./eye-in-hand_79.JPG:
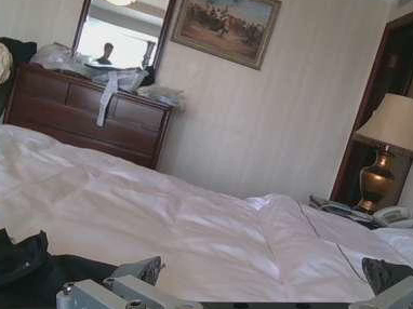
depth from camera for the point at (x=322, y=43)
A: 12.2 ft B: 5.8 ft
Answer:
A: 12.2 ft
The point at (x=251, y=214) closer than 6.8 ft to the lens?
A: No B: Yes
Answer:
B: Yes
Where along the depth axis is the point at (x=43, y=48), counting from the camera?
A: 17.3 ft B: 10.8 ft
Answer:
B: 10.8 ft
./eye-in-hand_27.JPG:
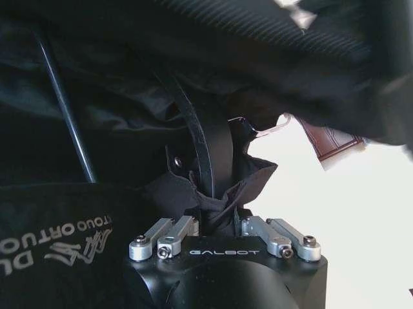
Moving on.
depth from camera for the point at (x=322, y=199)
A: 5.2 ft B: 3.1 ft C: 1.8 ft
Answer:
B: 3.1 ft
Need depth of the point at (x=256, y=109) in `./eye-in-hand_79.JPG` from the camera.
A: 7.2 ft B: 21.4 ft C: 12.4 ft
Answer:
C: 12.4 ft
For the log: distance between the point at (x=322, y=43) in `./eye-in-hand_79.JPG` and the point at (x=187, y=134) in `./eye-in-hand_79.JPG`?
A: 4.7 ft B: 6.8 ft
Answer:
A: 4.7 ft
